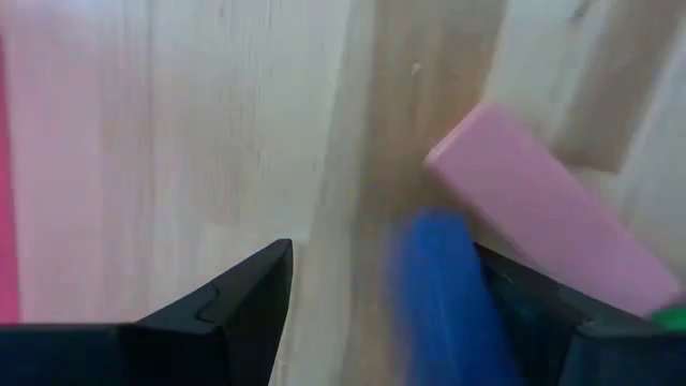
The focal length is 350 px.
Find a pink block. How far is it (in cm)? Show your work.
Position in the image: (498, 167)
Edges: (523, 256), (586, 192)
Apparent size = √((586 − 523)² + (256 − 192)²) = 90 px
Real size ≈ 2.5 cm
Distance from the camera = focal length × real size / apparent size = 350 × 2.5 / 90 = 9.7 cm
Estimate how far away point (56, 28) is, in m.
0.12
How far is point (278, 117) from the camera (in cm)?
11.6
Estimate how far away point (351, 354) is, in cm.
13.5
